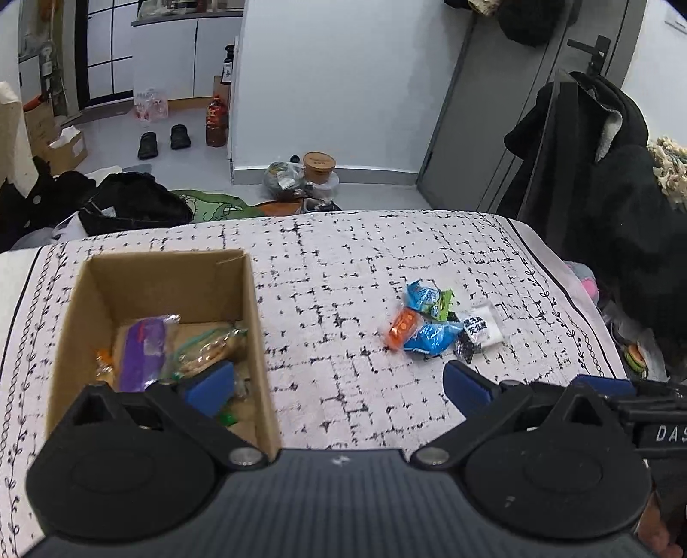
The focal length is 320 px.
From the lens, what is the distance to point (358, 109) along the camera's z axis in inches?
47.73

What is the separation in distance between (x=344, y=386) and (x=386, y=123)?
1.315 metres

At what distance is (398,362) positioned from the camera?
0.322m

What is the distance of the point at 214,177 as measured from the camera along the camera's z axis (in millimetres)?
1319

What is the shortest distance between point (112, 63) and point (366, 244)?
2964mm

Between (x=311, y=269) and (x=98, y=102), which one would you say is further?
(x=98, y=102)

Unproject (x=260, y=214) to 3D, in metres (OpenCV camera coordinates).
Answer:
(-0.300, -0.279, 1.182)

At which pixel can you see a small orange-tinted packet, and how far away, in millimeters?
(104,365), 207 millimeters

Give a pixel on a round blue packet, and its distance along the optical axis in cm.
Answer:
(432, 339), 31.2 cm

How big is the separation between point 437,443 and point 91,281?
0.948ft

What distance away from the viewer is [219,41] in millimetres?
1610

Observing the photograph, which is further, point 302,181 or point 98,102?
point 98,102

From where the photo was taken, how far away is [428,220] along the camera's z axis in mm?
487

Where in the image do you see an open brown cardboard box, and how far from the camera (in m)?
(172,275), 0.256 m

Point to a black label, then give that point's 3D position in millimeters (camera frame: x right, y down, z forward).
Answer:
[483,326], at (159, 44, 327)

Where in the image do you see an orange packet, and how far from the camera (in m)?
(402, 329), 0.323 m

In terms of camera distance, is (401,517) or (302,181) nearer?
(401,517)

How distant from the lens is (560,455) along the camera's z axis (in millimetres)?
50

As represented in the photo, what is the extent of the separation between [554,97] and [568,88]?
82 millimetres

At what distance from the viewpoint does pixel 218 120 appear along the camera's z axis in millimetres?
1393

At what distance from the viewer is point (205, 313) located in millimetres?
299

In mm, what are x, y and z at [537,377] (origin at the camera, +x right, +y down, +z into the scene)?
(237, 108, 318)

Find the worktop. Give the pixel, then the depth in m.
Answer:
[344,266], 0.399 m
